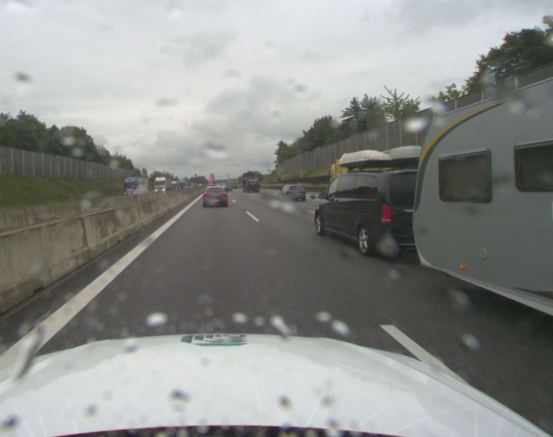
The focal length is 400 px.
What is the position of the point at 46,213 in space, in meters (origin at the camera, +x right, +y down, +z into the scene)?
(-9.22, -0.13, 14.72)

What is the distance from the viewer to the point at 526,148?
4.21m

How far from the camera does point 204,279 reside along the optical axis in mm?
6513

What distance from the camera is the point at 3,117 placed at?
2512 inches

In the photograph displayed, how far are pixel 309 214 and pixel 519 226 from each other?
1619cm

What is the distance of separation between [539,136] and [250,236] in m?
8.49

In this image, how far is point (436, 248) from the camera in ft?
22.6

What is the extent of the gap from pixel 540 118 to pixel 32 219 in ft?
48.3

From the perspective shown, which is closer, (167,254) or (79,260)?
(79,260)

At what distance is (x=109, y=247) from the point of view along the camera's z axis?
9.23m

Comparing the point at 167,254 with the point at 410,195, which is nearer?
the point at 410,195

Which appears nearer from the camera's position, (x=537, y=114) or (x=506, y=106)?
(x=537, y=114)

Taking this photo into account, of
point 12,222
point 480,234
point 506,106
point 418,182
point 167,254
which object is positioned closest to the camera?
point 506,106

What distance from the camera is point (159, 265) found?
24.3ft

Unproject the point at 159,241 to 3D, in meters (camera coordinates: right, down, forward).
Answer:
(-3.22, 0.62, 10.55)

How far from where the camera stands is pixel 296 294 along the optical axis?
575cm

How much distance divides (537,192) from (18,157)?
75596 millimetres

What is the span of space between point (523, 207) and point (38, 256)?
19.9 feet

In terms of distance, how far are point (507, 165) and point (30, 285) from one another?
5.94 metres

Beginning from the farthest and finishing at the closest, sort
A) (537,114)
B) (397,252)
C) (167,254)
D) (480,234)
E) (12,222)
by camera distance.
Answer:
(12,222)
(167,254)
(397,252)
(480,234)
(537,114)

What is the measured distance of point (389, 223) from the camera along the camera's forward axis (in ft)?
24.1

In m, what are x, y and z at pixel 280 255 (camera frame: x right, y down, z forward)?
(0.00, 0.77, 8.80)

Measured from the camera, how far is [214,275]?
681 cm
